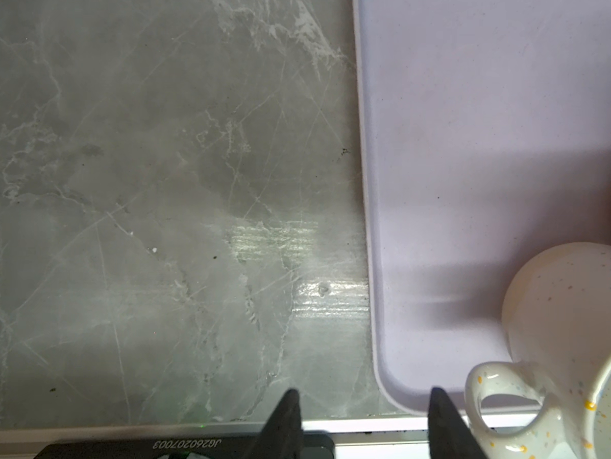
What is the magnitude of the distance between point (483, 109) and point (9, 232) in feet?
0.957

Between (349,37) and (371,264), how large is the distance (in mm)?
122

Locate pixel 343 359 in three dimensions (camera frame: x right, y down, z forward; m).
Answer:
(0.026, 0.079, 0.227)

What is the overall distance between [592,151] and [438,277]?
0.114 metres

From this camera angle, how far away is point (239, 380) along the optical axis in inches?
9.48

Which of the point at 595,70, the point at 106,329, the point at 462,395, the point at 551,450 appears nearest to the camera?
the point at 551,450

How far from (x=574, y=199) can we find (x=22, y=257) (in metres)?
0.338

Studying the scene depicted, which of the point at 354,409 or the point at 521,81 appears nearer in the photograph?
the point at 521,81

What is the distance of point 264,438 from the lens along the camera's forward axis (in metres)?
0.081

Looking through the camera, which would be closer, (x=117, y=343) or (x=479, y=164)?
(x=479, y=164)

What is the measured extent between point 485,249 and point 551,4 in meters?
0.134

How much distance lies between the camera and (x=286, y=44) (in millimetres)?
194

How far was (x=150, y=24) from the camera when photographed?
0.673 ft

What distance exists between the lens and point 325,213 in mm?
209

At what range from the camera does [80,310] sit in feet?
0.813

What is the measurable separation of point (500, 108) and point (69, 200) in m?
0.260

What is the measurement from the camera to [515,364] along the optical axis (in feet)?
0.524

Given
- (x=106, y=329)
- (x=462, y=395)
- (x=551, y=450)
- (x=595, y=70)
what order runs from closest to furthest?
1. (x=551, y=450)
2. (x=595, y=70)
3. (x=462, y=395)
4. (x=106, y=329)

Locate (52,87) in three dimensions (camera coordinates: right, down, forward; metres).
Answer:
(-0.140, -0.076, 0.222)

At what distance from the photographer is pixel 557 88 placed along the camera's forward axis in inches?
6.69

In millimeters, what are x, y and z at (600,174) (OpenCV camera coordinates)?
(175, -31, 174)

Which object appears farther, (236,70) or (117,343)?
(117,343)

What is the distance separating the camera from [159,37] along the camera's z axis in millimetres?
206
